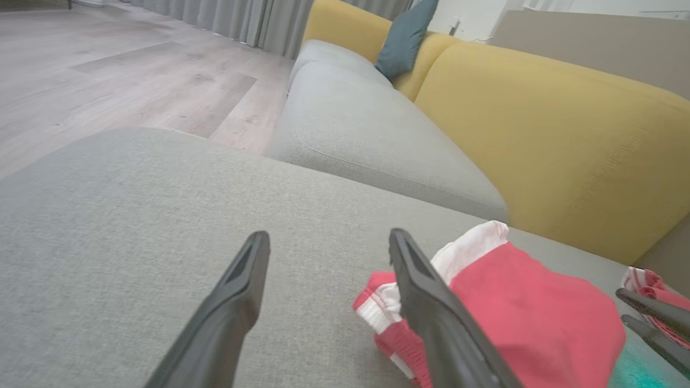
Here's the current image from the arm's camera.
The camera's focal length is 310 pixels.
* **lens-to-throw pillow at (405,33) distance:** 180.9 cm
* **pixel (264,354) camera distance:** 18.1 cm
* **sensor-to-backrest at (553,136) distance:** 74.3 cm
